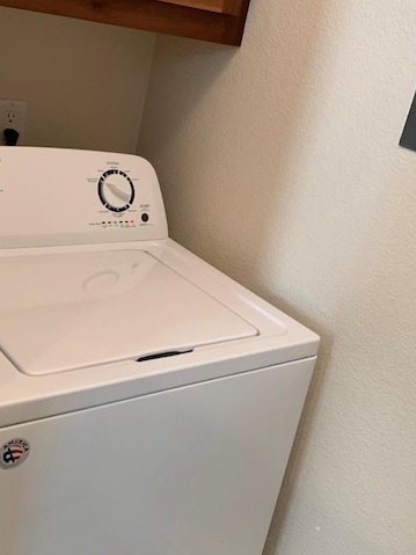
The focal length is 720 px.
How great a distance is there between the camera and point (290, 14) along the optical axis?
1.34m

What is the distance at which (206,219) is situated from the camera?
1.57 metres

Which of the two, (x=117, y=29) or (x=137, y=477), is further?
(x=117, y=29)

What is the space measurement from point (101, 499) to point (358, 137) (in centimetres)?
72

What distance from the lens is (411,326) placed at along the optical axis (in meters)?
1.19

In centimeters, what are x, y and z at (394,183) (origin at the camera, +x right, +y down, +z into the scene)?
(31, -16, 119)

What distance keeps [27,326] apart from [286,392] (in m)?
0.45

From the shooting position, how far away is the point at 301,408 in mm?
1308

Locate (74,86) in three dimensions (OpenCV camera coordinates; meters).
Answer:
(-0.29, -0.42, 1.61)

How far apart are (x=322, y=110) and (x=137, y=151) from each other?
0.62m

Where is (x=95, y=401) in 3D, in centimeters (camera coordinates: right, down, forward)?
(-15, 16, 97)

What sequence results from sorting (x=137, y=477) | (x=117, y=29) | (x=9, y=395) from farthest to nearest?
(x=117, y=29)
(x=137, y=477)
(x=9, y=395)

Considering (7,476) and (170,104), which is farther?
(170,104)

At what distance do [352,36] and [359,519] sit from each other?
0.87 m

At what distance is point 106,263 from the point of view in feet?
4.43

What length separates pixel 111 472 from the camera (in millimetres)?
1038

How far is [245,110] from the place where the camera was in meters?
1.46

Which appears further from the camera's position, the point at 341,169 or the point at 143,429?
the point at 341,169

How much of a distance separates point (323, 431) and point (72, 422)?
0.59 metres

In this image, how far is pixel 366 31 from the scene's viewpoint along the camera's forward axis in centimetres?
121

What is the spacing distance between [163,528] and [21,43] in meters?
0.99

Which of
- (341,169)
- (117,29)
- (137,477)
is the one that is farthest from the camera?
(117,29)

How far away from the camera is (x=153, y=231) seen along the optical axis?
1.50 metres
